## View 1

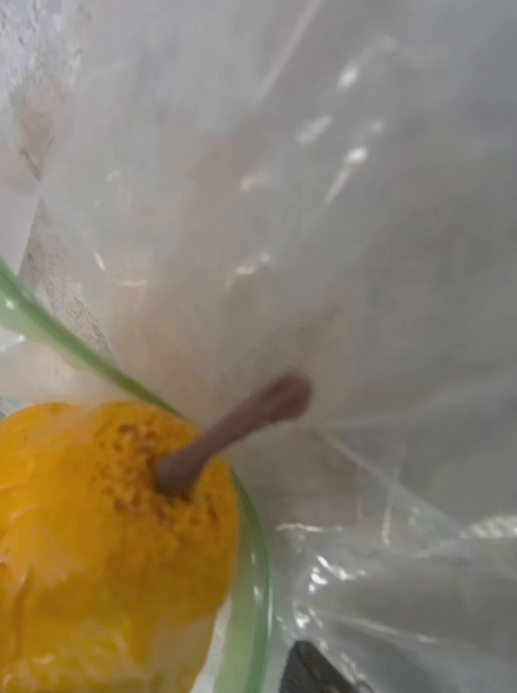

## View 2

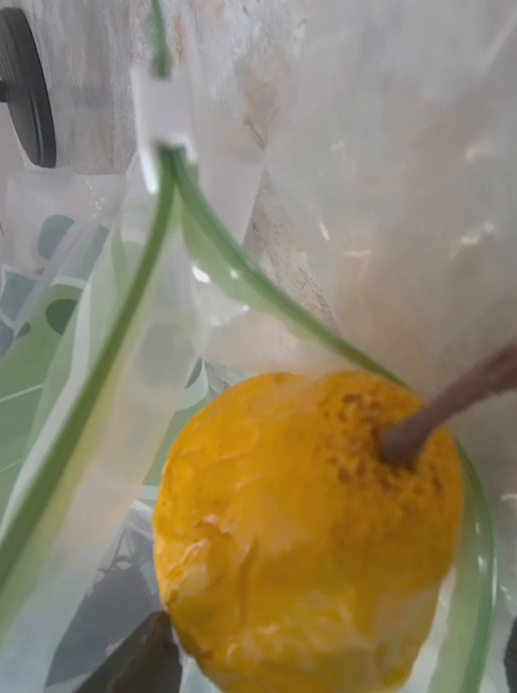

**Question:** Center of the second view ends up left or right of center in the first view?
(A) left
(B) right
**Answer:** (A)

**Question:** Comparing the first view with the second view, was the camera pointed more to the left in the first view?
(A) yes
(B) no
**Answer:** (B)

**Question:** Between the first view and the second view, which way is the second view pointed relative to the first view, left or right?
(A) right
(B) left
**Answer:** (B)

